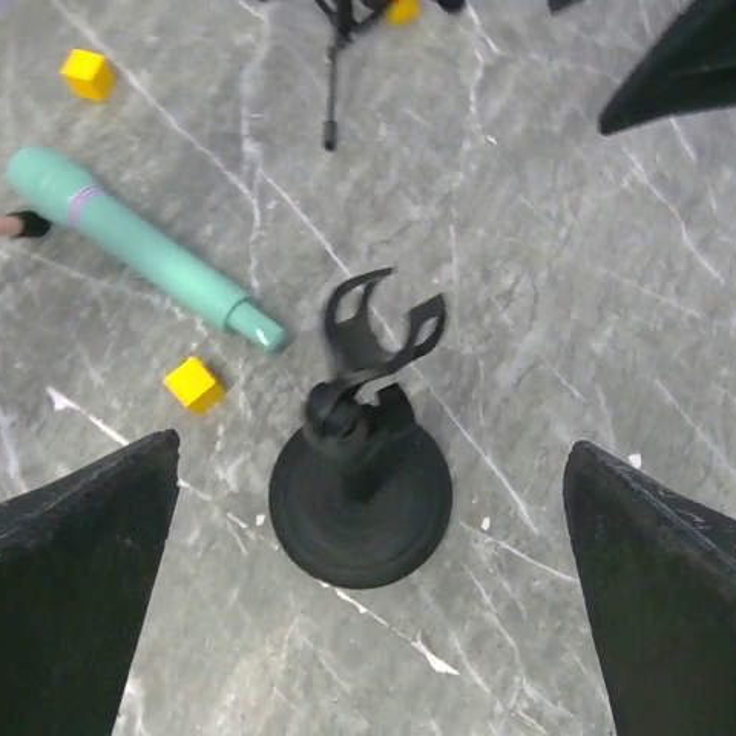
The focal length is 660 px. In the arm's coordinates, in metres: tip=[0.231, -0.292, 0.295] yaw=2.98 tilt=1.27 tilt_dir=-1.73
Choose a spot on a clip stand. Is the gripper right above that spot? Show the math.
Clip stand: at (359, 489)
Going straight down, the gripper lands at: (388, 567)
Gap right in the image ≈ -0.017 m
Gap up in the image ≈ 0.043 m
Image right, in the arm's axes = (cos(yaw), sin(yaw)) = (cos(2.98), sin(2.98)) = (-0.987, 0.161)
Image up, in the arm's axes = (-sin(yaw), cos(yaw)) = (-0.161, -0.987)
Move = gap right × image right + gap up × image up = -0.017 × (-0.987, 0.161) + 0.043 × (-0.161, -0.987) = (0.010, -0.045) m
New position = tip + move = (0.231, -0.292) + (0.010, -0.045) = (0.241, -0.337) m
Distance to move = √(0.010² + (-0.045)²) = 0.046 m
Lined up (within 0.02 m)? 0.046 ≥ 0.02, so no
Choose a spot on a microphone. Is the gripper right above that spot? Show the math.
Microphone: at (52, 183)
Going straight down, the gripper lands at: (388, 567)
Gap right in the image ≈ -0.235 m
Gap up in the image ≈ 0.250 m
Image right, in the arm's axes = (cos(yaw), sin(yaw)) = (cos(2.98), sin(2.98)) = (-0.987, 0.161)
Image up, in the arm's axes = (-sin(yaw), cos(yaw)) = (-0.161, -0.987)
Move = gap right × image right + gap up × image up = -0.235 × (-0.987, 0.161) + 0.250 × (-0.161, -0.987) = (0.192, -0.285) m
New position = tip + move = (0.231, -0.292) + (0.192, -0.285) = (0.423, -0.577) m
Distance to move = √(0.192² + (-0.285)²) = 0.344 m
Lined up (within 0.02 m)? 0.344 ≥ 0.02, so no
